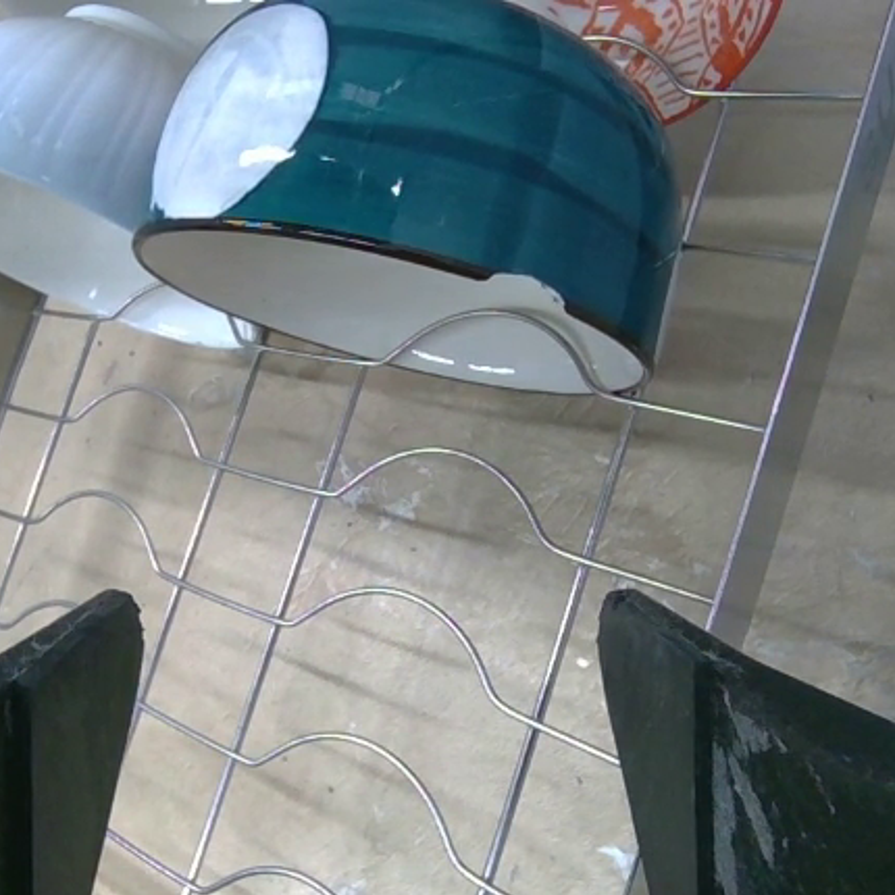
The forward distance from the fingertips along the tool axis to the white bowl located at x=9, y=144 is 5.0 in.
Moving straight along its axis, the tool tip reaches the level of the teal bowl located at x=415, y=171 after 2.2 in.
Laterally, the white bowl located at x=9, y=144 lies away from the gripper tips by 3.5 in left.
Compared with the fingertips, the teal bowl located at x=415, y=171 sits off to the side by 0.3 in right.
